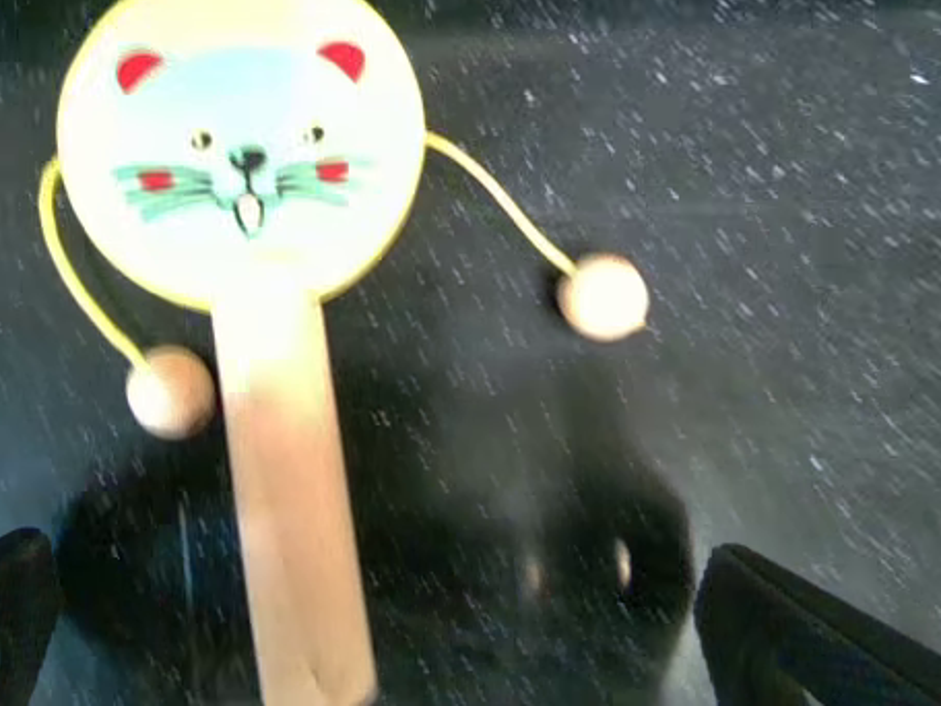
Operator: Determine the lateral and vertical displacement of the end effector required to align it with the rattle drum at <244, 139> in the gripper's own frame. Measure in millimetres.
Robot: Move 17 millimetres to the left and 57 millimetres up.
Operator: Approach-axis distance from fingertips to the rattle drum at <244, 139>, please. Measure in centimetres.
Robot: 1 centimetre.
